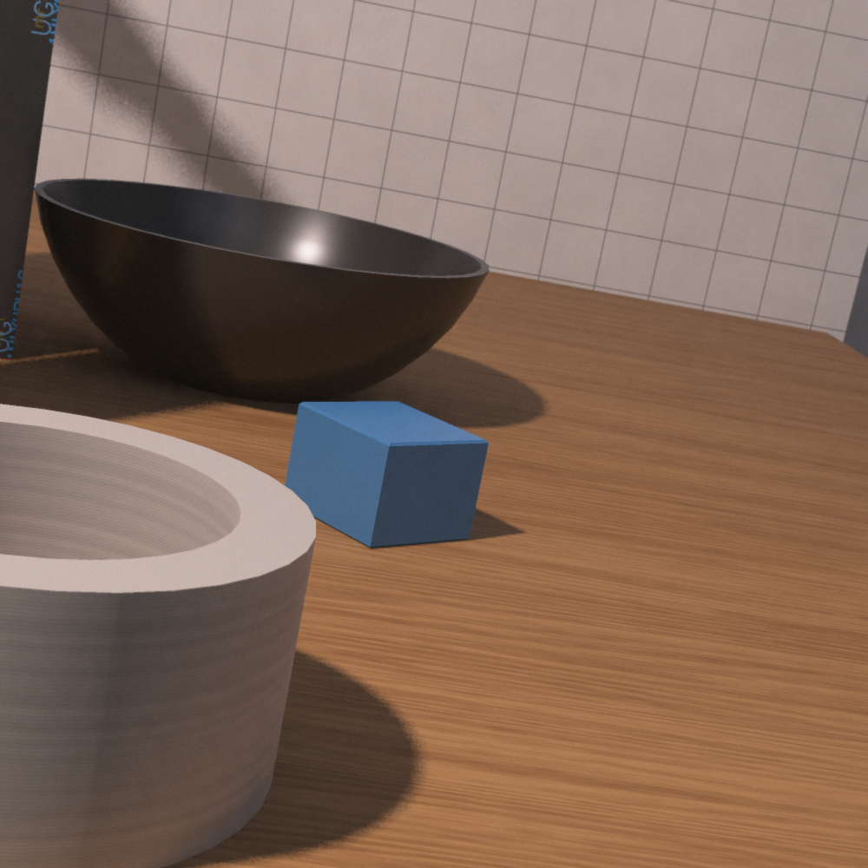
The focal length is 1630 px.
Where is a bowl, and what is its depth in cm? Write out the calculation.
Position in the image: (249, 298)
Opposite edges: (57, 265), (445, 332)
Apparent size = sqrt((445 - 57)^2 + (332 - 265)^2) = 394 px
Physical size ≈ 13.9 cm
Distance from the camera = focal length * physical size / apparent size = 1630 * 13.9 / 394 = 57.5 cm
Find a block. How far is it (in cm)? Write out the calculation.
Position in the image: (385, 472)
Opposite edges: (290, 458), (478, 491)
Apparent size = sqrt((478 - 290)^2 + (491 - 458)^2) = 191 px
Physical size ≈ 5.4 cm
Distance from the camera = focal length * physical size / apparent size = 1630 * 5.4 / 191 = 46.1 cm
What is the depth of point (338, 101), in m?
1.027
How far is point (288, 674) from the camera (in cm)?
28.5
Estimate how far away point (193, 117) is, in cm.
102.4
